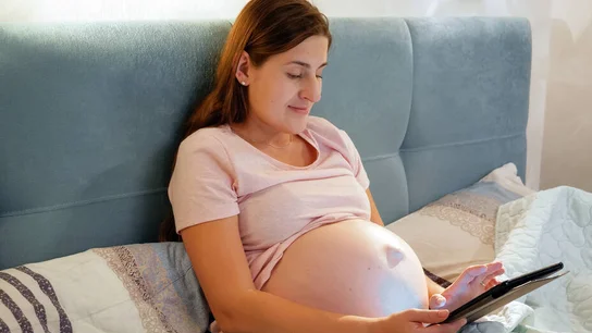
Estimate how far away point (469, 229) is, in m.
1.829
